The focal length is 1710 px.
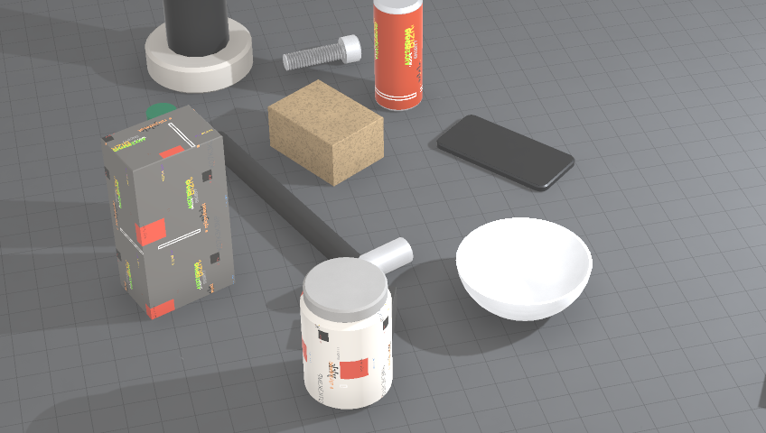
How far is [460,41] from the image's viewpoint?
201.8cm

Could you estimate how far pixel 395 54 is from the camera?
1.855 meters

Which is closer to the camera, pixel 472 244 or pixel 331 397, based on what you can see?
pixel 331 397

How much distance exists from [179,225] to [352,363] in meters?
0.224

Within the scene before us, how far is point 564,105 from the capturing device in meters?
1.911

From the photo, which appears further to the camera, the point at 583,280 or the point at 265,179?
the point at 265,179

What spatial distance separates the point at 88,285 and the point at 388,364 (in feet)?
1.099

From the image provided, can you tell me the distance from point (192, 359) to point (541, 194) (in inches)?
16.60

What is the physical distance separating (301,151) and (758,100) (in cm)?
51.9

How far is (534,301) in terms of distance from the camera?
1.649 metres

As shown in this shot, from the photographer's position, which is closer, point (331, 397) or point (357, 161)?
point (331, 397)

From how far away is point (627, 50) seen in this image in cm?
199.9

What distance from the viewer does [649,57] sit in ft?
6.517

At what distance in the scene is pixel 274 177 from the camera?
1.815m

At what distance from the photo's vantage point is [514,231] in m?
1.683

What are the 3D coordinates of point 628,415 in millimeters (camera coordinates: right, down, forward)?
(220, 178, 1534)

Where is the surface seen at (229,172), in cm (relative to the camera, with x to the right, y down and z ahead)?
(-16.3, -4.7, 182.2)

